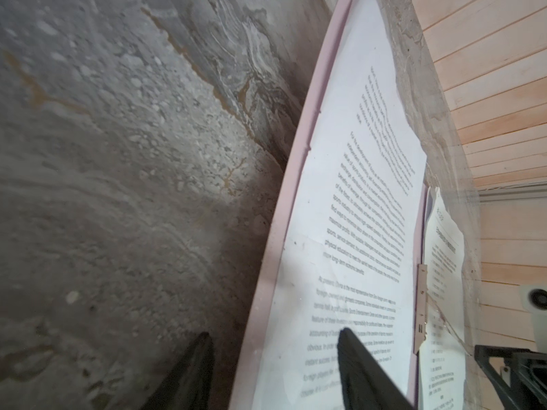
### Is it the spot at (522, 150) or the spot at (396, 353) that's closer to the camera? Answer in a sentence.
That would be the spot at (396, 353).

### Which one's nearer, the spot at (438, 396) or the spot at (510, 325)? Answer in a sentence.
The spot at (438, 396) is the nearer one.

### How much farther from the camera is the spot at (542, 371) than the spot at (129, 221)? Round it. Answer in a sentence.
The gap is 14cm.

### Give me the depth of the spot at (429, 363). Round it. Answer in a sentence.
The camera is 27cm from the spot at (429, 363).

